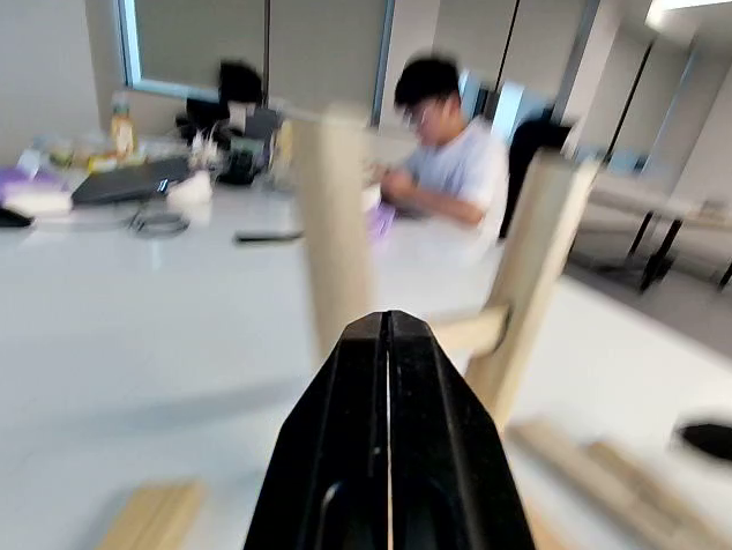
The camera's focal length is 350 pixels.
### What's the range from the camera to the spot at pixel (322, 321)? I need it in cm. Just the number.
14.6

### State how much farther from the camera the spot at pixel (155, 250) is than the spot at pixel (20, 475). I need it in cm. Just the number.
36.7

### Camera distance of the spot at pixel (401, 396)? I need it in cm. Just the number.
6.3

